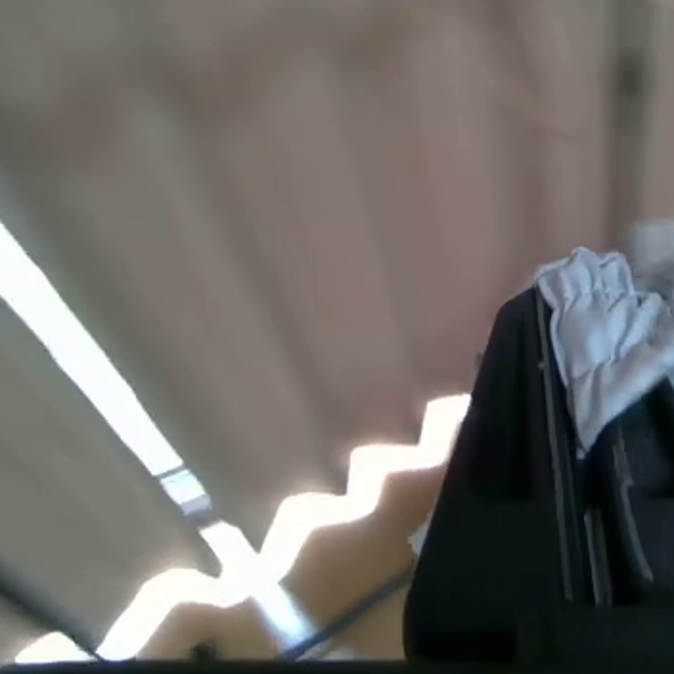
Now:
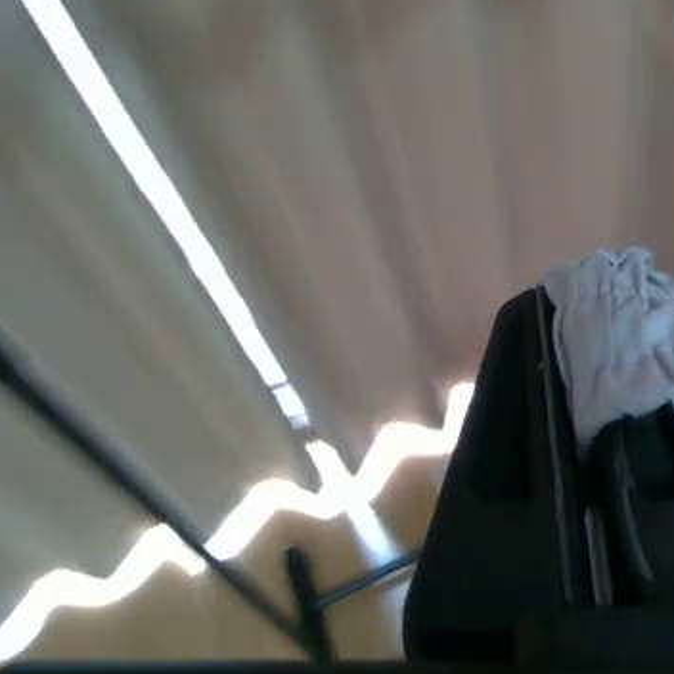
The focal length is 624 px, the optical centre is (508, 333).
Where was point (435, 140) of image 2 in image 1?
[305, 207]
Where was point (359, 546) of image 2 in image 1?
[268, 630]
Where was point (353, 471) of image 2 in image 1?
[257, 550]
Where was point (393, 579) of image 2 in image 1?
[314, 654]
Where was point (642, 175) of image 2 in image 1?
[507, 222]
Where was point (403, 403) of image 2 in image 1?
[304, 474]
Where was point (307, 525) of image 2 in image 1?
[210, 616]
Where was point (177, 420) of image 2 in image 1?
[53, 525]
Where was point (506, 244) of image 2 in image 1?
[387, 299]
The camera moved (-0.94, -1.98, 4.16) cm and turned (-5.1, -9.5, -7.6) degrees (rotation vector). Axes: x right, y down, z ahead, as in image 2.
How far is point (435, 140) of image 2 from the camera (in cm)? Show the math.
Match in image 1: (305, 207)
Lens distortion: small
With the camera's turn undone = (305, 207) rotated by (5.1, 9.5, 7.6) degrees = (432, 135)
Disparity in y = 135 - 140 = -5 px, too small to triangulate
Depth ≈ 79.6 cm
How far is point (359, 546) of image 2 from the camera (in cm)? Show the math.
Match in image 1: (268, 630)
Lens distortion: small
With the camera's turn undone = (268, 630) rotated by (5.1, 9.5, 7.6) degrees = (356, 527)
Disparity in y = 527 - 546 = -19 px
Pixels from centre = 527 - 333 = 194 px
Depth = (focal length · move down - pixels from centre · move ahead) / disparity = (624 · (-1.98) - 194 · 4.16) / (-19) = (-1235.52 - 807.04) / (-19) = -2042.56 / (-19) = 107.5 cm
